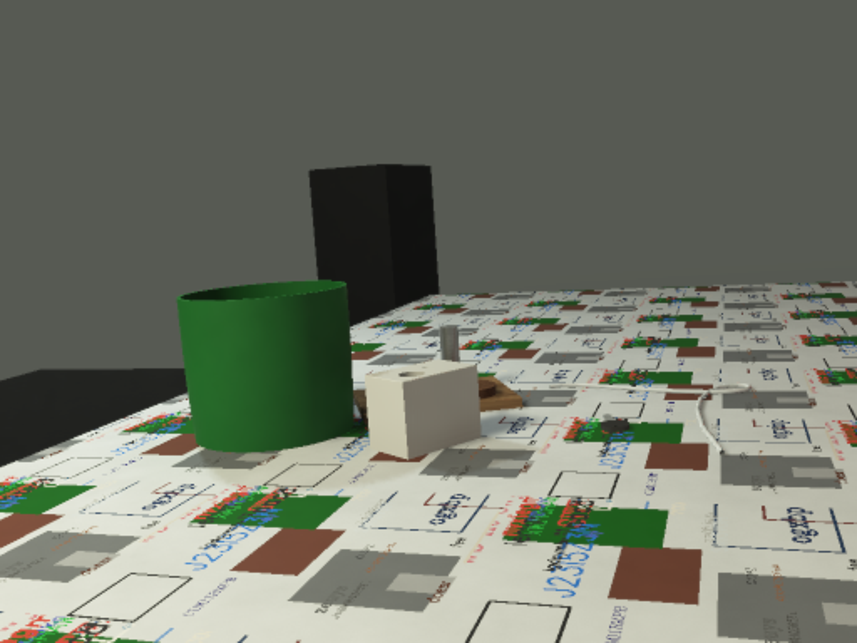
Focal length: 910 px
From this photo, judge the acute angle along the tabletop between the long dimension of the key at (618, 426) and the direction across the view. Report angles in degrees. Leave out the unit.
90
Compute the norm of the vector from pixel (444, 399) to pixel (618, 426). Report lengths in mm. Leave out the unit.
142
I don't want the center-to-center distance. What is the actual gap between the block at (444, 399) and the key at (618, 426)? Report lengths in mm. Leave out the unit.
97
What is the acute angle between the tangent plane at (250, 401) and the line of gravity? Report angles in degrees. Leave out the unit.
2
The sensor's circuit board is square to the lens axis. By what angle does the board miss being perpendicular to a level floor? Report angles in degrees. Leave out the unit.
8
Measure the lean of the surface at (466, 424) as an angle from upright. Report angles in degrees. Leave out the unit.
0
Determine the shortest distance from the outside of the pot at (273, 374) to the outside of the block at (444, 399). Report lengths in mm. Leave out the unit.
48
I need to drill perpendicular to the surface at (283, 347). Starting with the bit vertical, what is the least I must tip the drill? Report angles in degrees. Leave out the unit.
89
